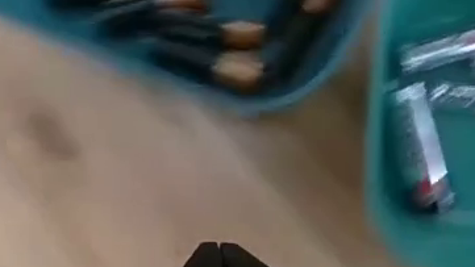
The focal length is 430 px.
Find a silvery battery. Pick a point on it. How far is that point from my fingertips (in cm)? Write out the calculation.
Where the fingertips would meet: at (225, 259), depth ~ 10.9 cm
Silvery battery: at (425, 174), depth ~ 16.6 cm
Ahead = object depth - fingertip depth = 16.6 - 10.9 = 5.7 cm
Right of the fingertips ~ 8.4 cm
Down from the fingertips ~ -2.4 cm
Distance = sqrt(ahead**2 + right**2 + down**2) = sqrt(5.7**2 + 8.4**2 + (-2.4)**2) = 10.4 cm
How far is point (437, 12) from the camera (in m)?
0.164
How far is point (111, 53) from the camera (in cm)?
20.7
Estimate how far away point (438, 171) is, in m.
0.166
